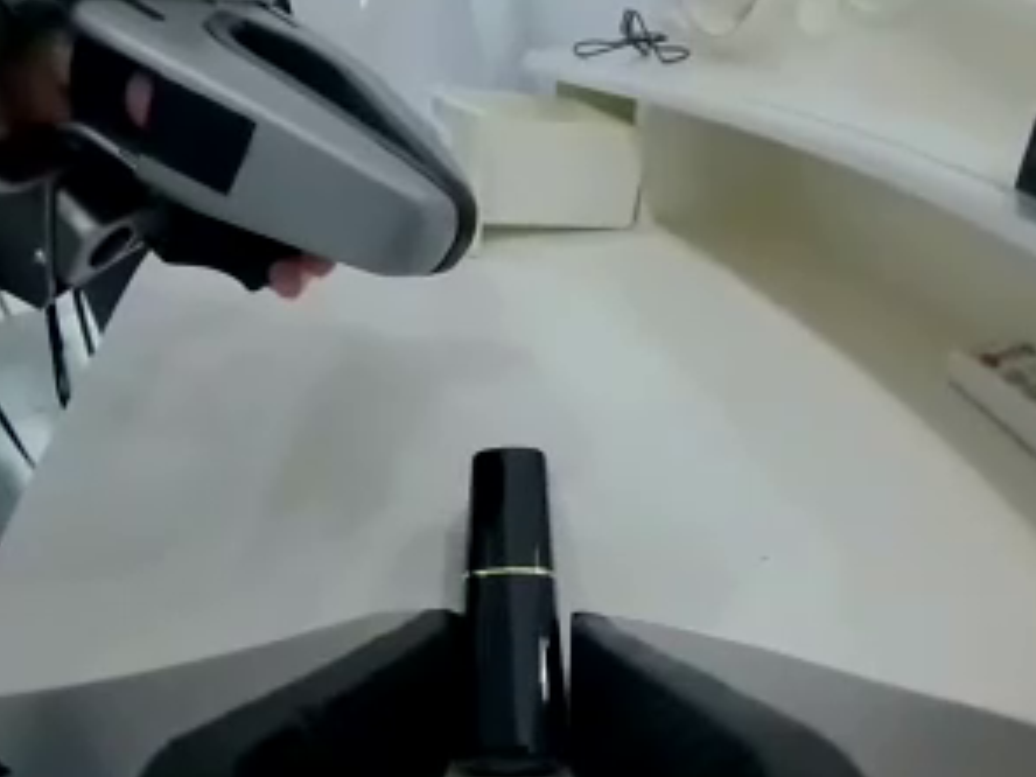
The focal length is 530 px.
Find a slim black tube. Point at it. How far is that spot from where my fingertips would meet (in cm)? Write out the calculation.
Where the fingertips would meet: pixel (478, 603), depth ~ 10.7 cm
Slim black tube: pixel (512, 624), depth ~ 11.0 cm
Forward = object depth - fingertip depth = 11.0 - 10.7 = 0.3 cm
Right of the fingertips ~ 0.7 cm
Down from the fingertips ~ 0.7 cm
Total distance = sqrt(forward**2 + right**2 + down**2) = sqrt(0.3**2 + 0.7**2 + 0.7**2) = 1.0 cm
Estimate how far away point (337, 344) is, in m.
0.22
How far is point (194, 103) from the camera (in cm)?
9.4
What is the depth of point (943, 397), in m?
0.18
